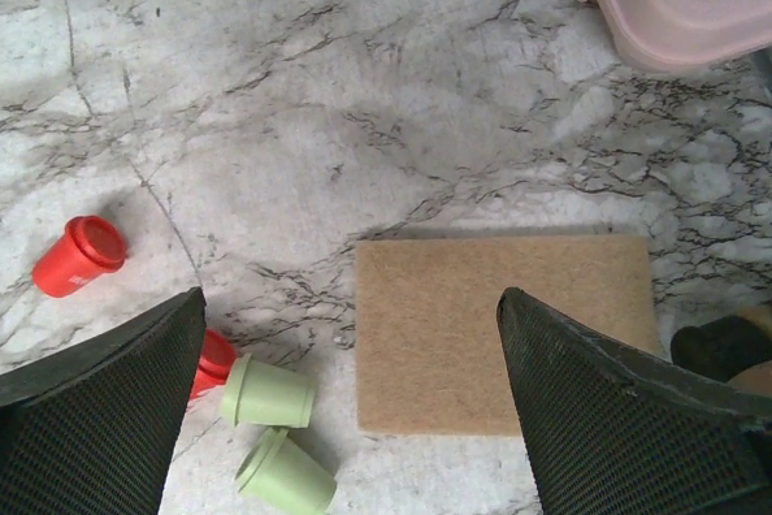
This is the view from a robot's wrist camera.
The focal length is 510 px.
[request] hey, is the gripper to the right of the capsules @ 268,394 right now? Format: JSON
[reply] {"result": true}
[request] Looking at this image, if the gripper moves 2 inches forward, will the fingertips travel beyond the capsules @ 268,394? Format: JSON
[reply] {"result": true}
